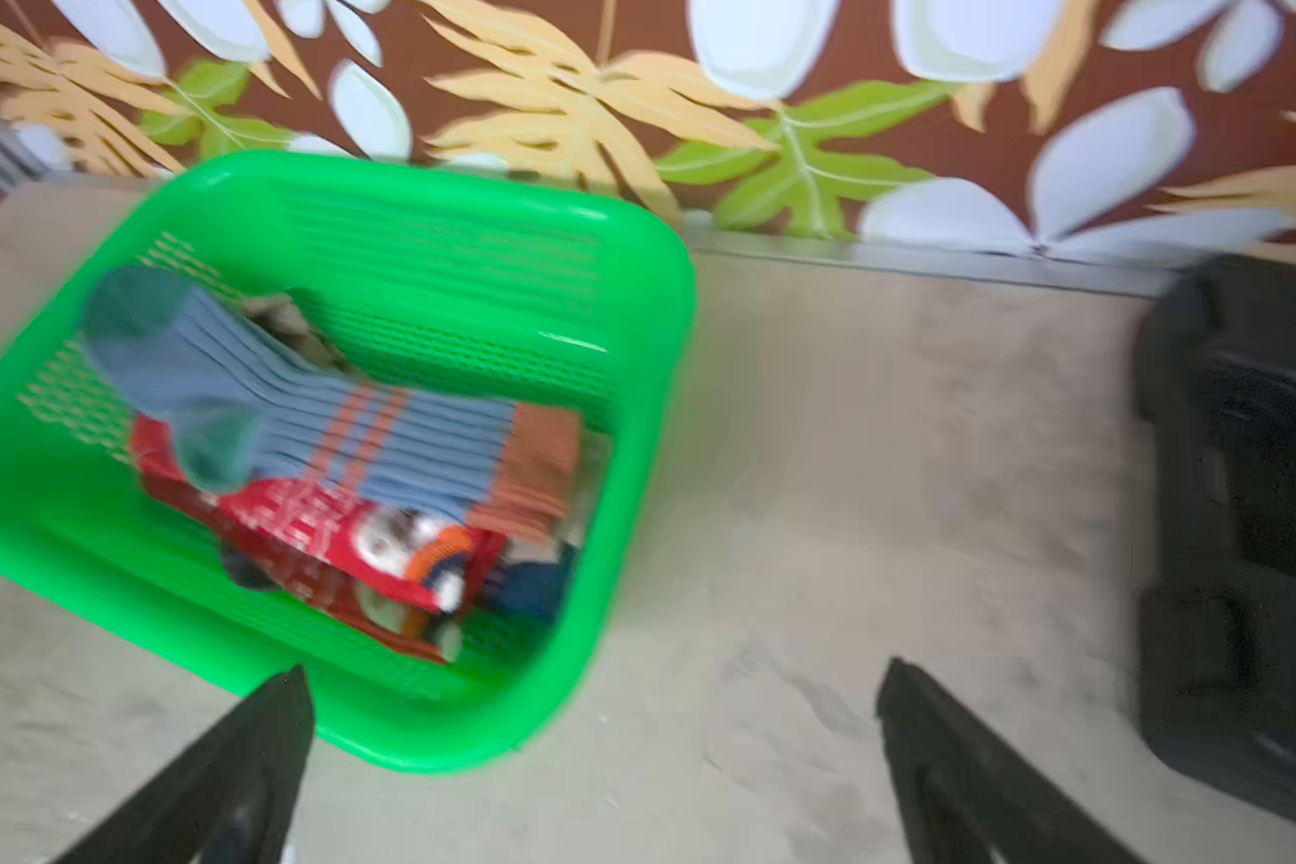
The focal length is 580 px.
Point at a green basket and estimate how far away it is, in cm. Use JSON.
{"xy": [485, 286], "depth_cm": 39.6}
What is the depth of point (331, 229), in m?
0.409
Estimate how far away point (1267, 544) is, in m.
0.236
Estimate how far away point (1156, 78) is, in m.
0.302
